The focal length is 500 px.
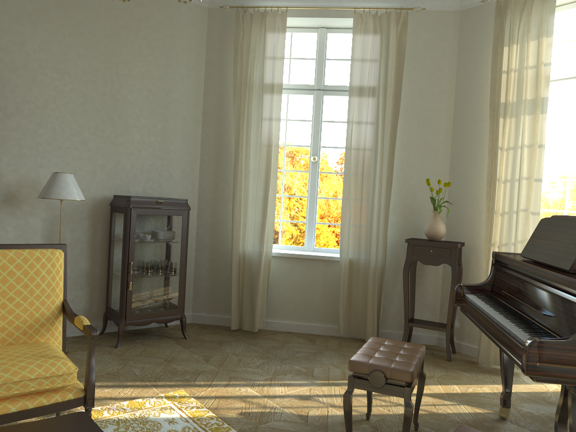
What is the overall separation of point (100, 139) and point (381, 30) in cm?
301

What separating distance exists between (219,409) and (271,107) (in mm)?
3045

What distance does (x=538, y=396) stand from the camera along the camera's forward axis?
3950 millimetres

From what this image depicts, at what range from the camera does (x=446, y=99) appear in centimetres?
519

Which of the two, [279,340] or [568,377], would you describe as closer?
[568,377]

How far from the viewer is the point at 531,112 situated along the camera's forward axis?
4.37 meters

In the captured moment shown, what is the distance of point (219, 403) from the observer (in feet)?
11.3

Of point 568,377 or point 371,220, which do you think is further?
point 371,220

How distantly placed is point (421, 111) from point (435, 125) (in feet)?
0.70

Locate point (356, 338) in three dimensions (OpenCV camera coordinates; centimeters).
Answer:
(73, 131, 532)

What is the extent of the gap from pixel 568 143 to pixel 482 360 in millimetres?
2150

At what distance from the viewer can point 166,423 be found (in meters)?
3.09

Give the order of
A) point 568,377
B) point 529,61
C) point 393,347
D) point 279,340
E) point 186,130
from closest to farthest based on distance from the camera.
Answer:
1. point 568,377
2. point 393,347
3. point 529,61
4. point 279,340
5. point 186,130

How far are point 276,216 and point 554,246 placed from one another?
343 cm

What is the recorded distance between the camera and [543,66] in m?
4.35

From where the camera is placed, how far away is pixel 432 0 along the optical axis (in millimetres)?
5125

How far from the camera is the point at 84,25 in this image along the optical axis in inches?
186

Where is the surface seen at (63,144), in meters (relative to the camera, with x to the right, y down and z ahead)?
(-2.10, -0.67, 4.67)

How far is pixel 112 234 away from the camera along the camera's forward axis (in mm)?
4814

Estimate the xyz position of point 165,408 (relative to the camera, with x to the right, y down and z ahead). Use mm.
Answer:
(-815, 1274, 3308)

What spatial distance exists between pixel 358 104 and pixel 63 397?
3854 mm

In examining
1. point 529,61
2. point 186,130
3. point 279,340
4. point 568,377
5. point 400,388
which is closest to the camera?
point 568,377

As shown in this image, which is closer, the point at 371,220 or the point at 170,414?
the point at 170,414
